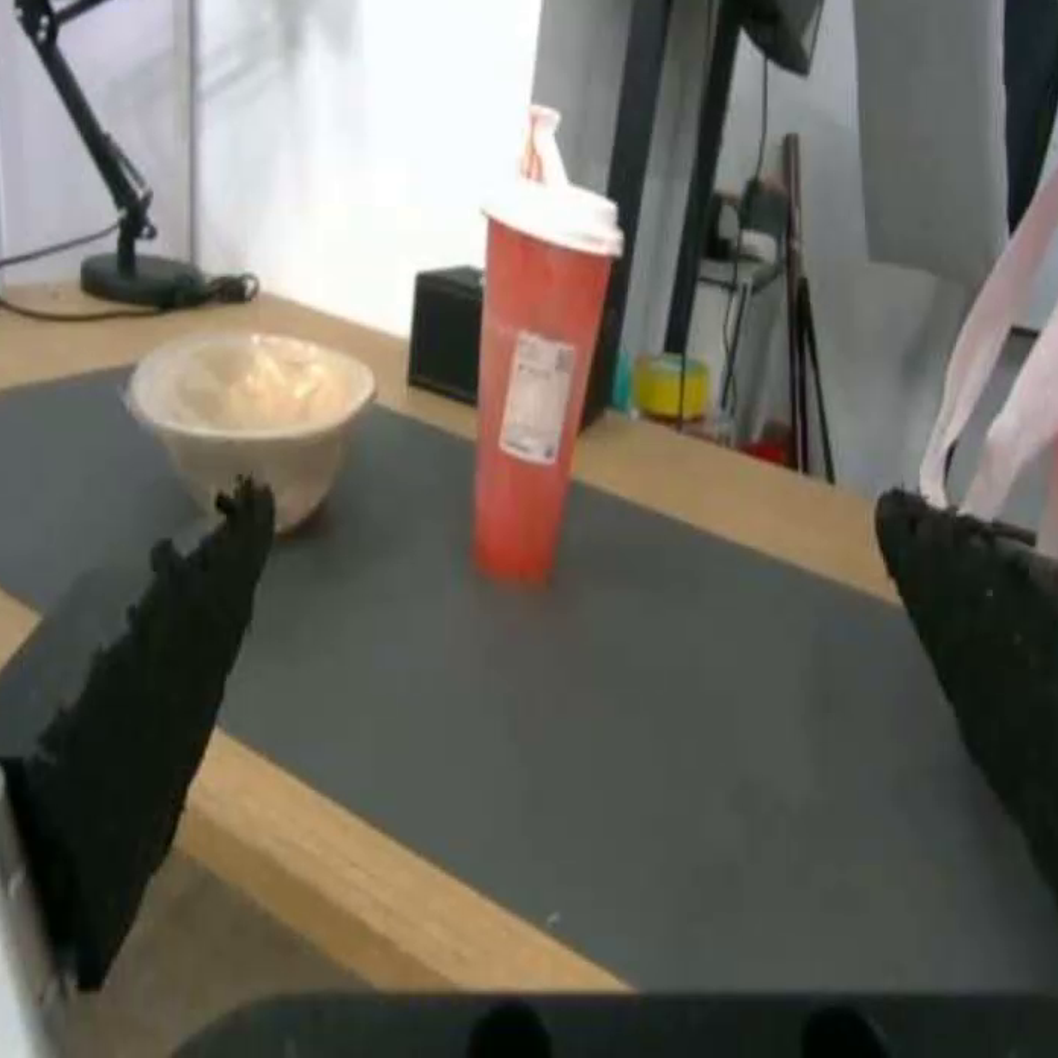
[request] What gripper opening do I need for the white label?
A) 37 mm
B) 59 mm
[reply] A)
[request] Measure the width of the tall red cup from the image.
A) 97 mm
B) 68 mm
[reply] B)
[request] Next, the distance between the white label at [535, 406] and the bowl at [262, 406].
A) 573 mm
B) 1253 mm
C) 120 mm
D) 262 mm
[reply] D)
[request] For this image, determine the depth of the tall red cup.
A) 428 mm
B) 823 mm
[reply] A)
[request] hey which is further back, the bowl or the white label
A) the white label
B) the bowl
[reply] B)
